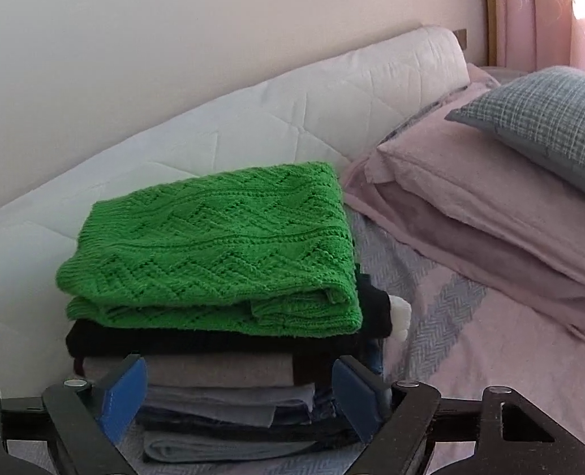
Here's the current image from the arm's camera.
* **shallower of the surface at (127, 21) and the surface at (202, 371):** the surface at (202, 371)
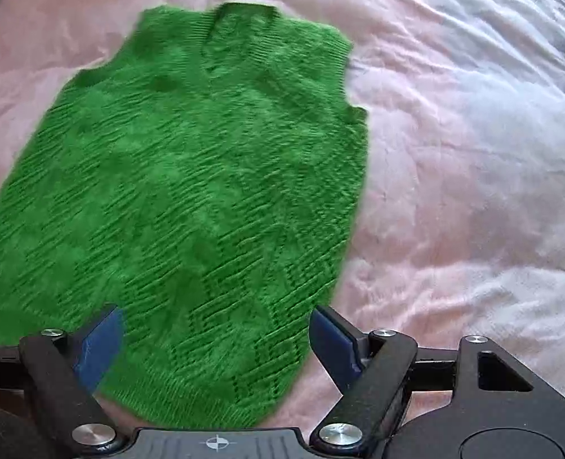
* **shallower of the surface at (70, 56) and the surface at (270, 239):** the surface at (270, 239)
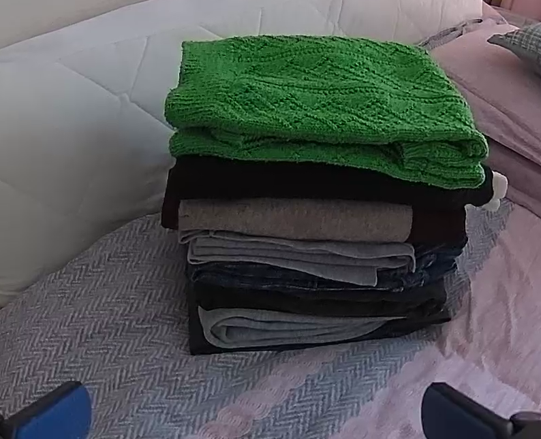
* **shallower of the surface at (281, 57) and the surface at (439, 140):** the surface at (439, 140)
